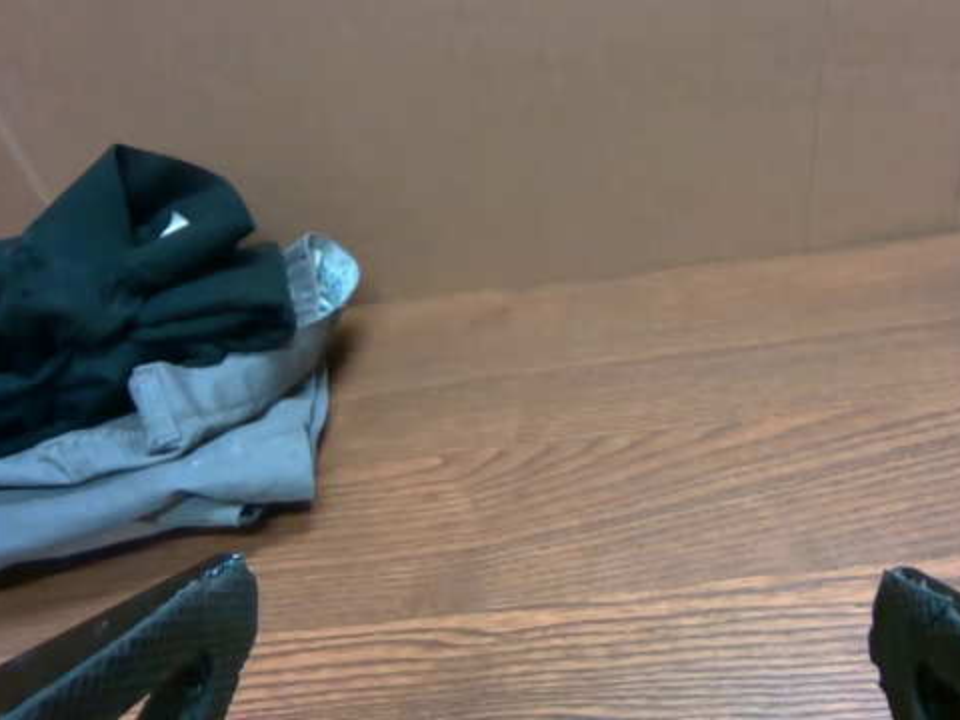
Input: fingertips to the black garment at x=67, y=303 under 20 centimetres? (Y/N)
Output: N.
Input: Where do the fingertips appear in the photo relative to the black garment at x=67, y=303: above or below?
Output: Below.
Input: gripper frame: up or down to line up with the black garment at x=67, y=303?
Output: Down.
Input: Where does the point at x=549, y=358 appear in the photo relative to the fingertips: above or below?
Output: Above.
